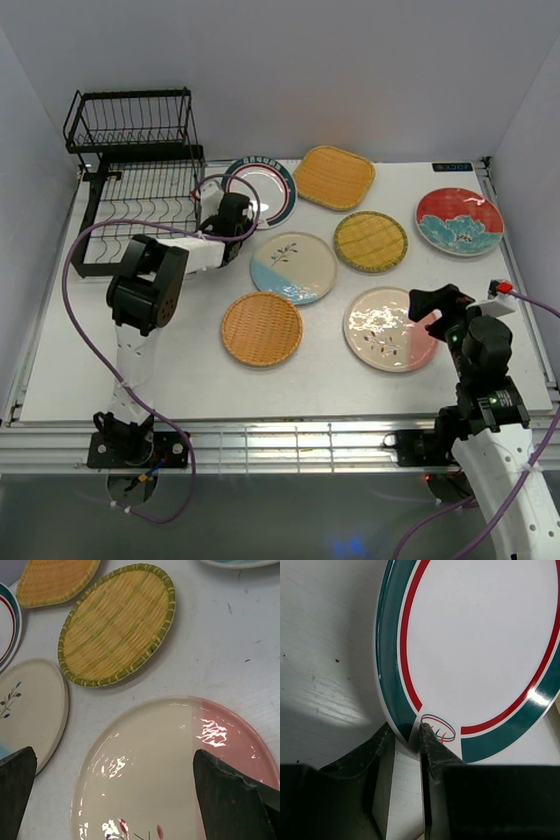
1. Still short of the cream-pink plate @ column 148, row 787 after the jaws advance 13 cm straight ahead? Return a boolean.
false
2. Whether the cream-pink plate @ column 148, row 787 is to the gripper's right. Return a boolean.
true
